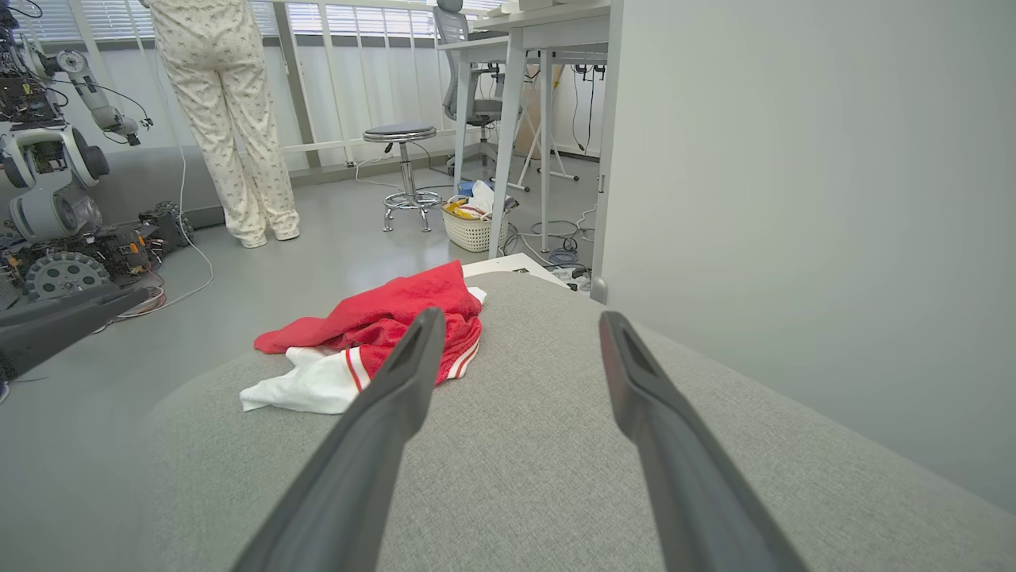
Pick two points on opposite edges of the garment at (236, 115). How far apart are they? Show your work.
Real span ≈ 30.2 cm
Opposite edges: (191, 125), (271, 108)
Span in the image = sqrt((271 - 191)^2 + (125 - 108)^2) = 82 px
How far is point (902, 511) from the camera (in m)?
0.240
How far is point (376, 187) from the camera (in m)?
2.704
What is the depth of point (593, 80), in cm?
257.7
